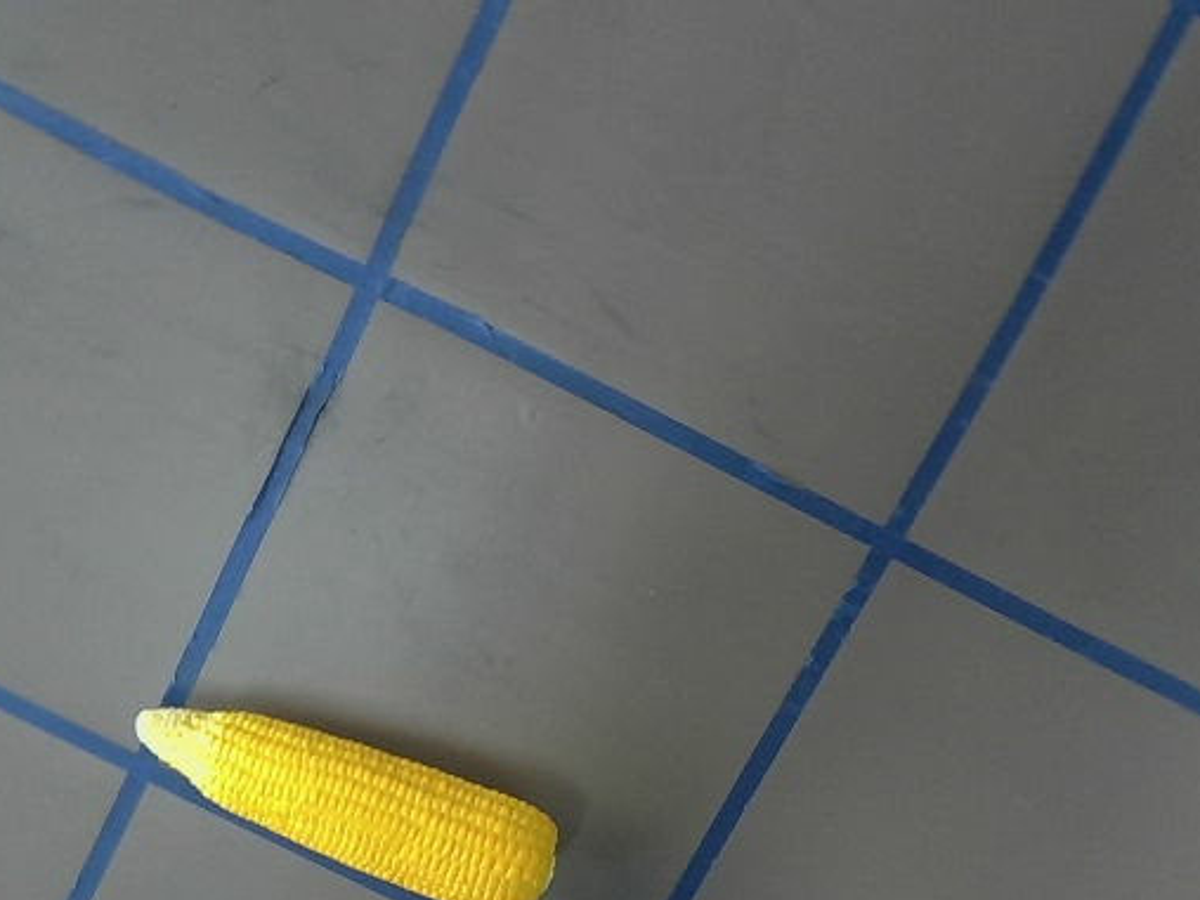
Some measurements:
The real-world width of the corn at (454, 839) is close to 4.6 centimeters.
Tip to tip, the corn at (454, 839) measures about 18.3 centimeters.
